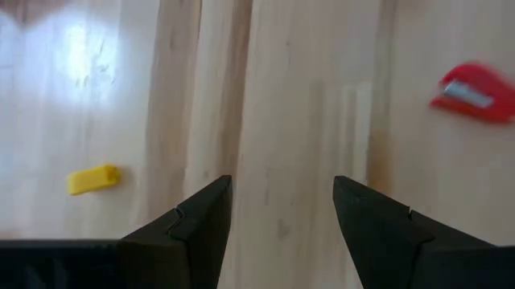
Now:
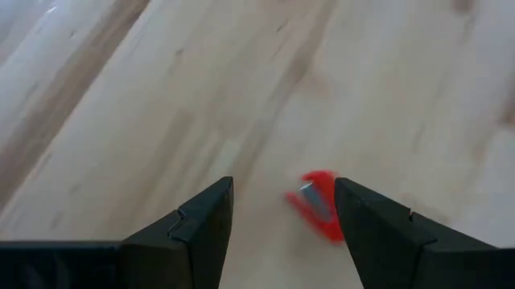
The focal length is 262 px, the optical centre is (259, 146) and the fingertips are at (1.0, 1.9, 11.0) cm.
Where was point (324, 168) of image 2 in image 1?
[460, 65]
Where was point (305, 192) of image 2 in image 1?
[450, 91]
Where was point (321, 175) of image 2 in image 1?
[460, 69]
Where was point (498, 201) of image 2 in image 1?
out of view
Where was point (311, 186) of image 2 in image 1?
[454, 83]
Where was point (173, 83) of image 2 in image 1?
[296, 66]
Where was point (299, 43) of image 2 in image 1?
out of view
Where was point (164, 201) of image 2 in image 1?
[331, 161]
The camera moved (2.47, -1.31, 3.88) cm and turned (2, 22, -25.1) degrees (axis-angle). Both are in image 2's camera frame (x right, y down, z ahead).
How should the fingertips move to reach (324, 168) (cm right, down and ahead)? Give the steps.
Same point in image 1: (460, 65)
Lens distortion: small
Without the rotation = (460, 65) rotated by (-2, -22, 25.1) degrees = (343, 145)
Parallax in y = 145 − 168 = -23 px
Pixels from centre = 145 − 146 = -1 px
Depth = (focal length × move down − pixels from centre × move ahead) / parallax = (262 × (-1.31) − (-1) × 3.88) / (-23) = (-343.22 − (-3.88)) / (-23) = -339.34 / (-23) = 14.8 cm
Right of the camera = (x − centre x) × depth / focal length = (324 − 259) × 14.8 / 262 = 3.7 cm
Down from the camera = (y − centre y) × depth / focal length = (168 − 146) × 14.8 / 262 = 1.2 cm
Offset = (right, down, depth) − fingertips = (3.7, 1.2, 14.8) − (1.0, 1.9, 11.0) = (2.7, -0.7, 3.8) cm
Would the fingertips close on that exact spot? no
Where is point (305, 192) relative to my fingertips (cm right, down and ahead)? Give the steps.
Same point in image 1: (450, 91)
Lens distortion: small
Without the rotation = (450, 91) rotated by (-2, -22, 25.1) degrees = (329, 161)
Parallax in y = 161 − 192 = -31 px
Pixels from centre = 161 − 146 = 15 px
Depth = (focal length × move down − pixels from centre × move ahead) / parallax = (262 × (-1.31) − 15 × 3.88) / (-31) = (-343.22 − 58.2) / (-31) = -401.42 / (-31) = 12.9 cm
Right of the camera = (x − centre x) × depth / focal length = (305 − 259) × 12.9 / 262 = 2.3 cm
Down from the camera = (y − centre y) × depth / focal length = (192 − 146) × 12.9 / 262 = 2.3 cm
Offset = (right, down, depth) − fingertips = (2.3, 2.3, 12.9) − (1.0, 1.9, 11.0) = (1.3, 0.4, 1.9) cm
Would the fingertips close on that exact spot? no
